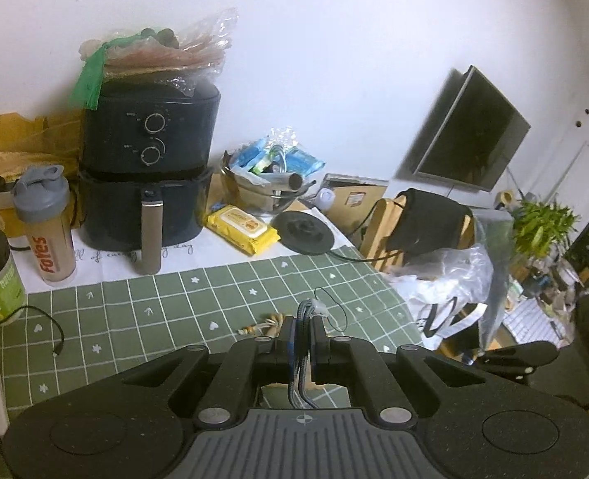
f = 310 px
point (423, 300) z-depth (inches): 30
sensor-to-point (492, 314) distance (inches): 40
point (270, 5) z distance from camera (inches): 25
greater camera distance (point (555, 215), point (429, 241)): point (555, 215)
